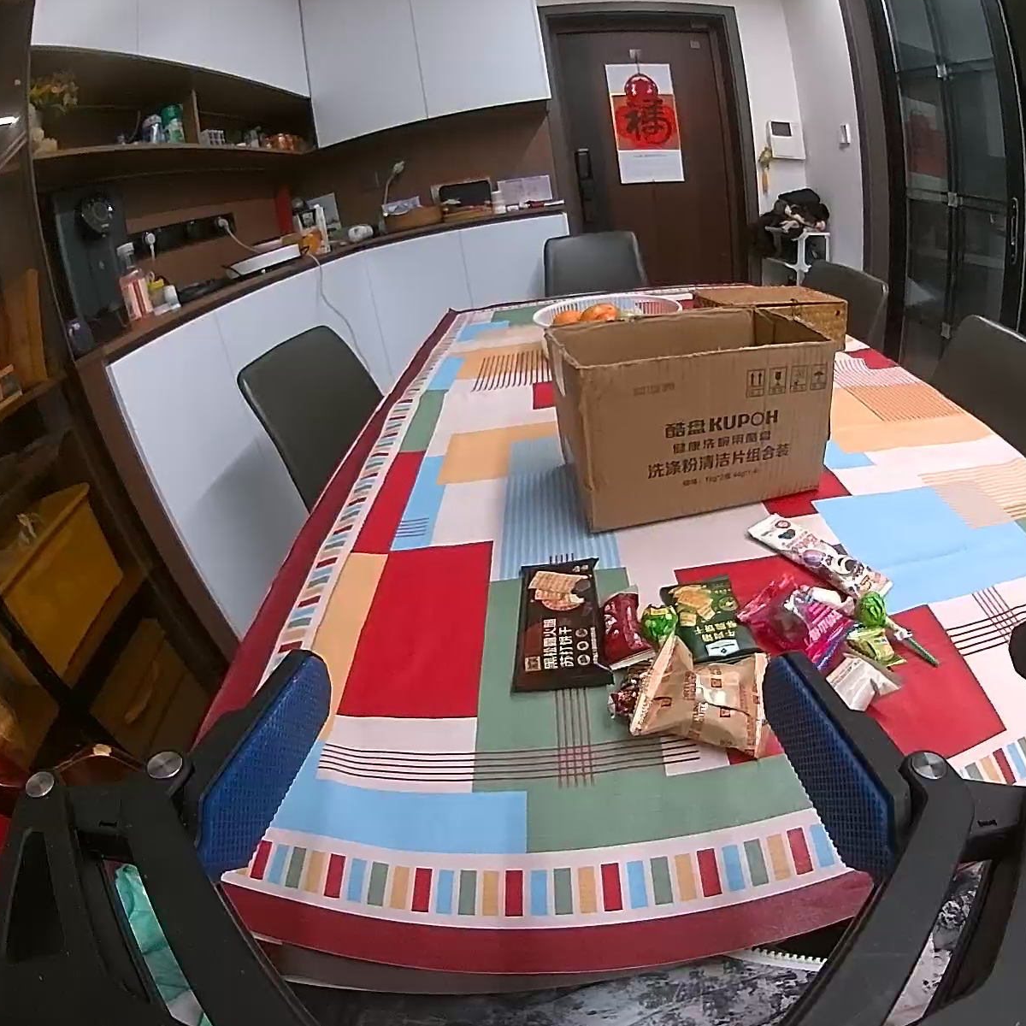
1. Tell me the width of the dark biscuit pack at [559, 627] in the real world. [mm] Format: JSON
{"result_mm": 60}
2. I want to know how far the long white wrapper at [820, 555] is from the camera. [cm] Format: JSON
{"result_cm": 38.1}
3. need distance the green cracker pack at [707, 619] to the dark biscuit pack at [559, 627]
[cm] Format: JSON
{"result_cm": 10.3}
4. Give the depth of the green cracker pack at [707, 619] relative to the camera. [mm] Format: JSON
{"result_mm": 346}
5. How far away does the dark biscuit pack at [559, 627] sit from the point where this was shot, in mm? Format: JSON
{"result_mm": 355}
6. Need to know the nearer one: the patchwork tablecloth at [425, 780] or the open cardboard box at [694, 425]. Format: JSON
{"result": "patchwork tablecloth"}
